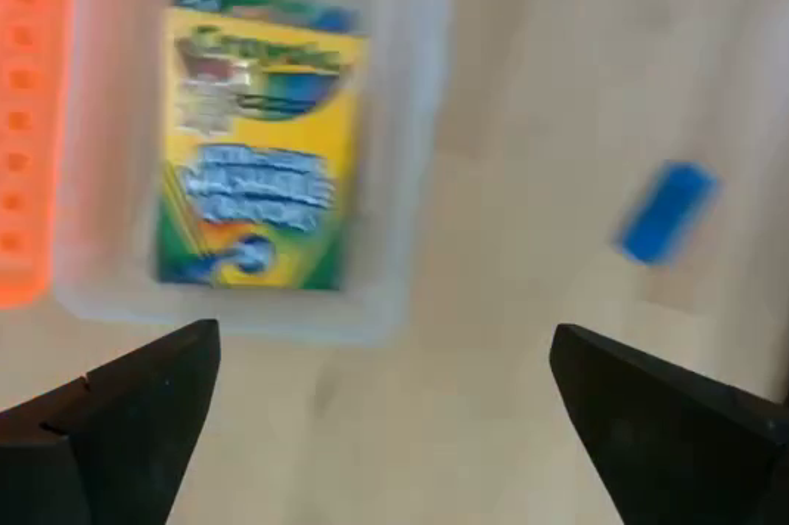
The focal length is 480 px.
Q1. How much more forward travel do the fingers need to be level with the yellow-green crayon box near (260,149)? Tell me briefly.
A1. That'd be 0.076 meters.

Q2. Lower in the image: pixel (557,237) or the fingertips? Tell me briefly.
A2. The fingertips are lower in the image.

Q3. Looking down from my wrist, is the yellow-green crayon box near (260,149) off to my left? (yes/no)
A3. Yes

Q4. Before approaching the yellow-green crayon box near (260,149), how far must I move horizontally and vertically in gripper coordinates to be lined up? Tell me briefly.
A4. Shift 0.040 meters to the left and 0.036 meters up.

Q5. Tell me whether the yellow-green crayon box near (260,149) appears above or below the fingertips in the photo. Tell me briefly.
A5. In the photo, the yellow-green crayon box near (260,149) is above the fingertips.

